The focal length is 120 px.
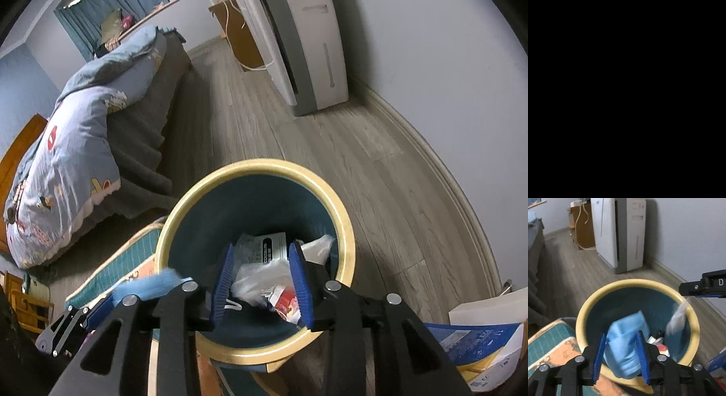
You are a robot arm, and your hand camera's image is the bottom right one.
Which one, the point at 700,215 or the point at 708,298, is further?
the point at 708,298

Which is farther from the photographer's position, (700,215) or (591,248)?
(591,248)

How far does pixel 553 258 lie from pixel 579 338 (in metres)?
1.218

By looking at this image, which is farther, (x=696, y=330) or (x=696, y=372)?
(x=696, y=330)

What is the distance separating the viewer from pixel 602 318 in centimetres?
32.0

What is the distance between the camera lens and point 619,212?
549 millimetres

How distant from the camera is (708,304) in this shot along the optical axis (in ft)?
1.794

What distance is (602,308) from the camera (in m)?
0.309

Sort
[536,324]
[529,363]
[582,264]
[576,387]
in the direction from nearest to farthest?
[576,387] < [529,363] < [536,324] < [582,264]

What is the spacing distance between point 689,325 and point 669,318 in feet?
0.292

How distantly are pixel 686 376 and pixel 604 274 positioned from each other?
0.818m

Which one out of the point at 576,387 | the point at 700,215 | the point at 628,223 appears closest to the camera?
the point at 576,387

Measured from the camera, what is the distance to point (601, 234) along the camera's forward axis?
76.5 centimetres

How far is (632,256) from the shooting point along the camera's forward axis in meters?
0.794

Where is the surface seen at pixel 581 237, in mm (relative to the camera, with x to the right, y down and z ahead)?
(-462, -621, 1096)

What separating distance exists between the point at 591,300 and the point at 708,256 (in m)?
0.551

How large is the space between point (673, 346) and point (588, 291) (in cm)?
55.7

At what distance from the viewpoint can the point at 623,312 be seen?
1.231 feet

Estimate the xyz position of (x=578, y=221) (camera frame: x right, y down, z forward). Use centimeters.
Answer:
(-45.9, -75.3, 95.9)

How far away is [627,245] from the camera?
2.357 ft

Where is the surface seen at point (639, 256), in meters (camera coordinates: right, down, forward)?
(0.088, -0.283, 0.822)

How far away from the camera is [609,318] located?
35.0 cm

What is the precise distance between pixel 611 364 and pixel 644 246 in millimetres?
898
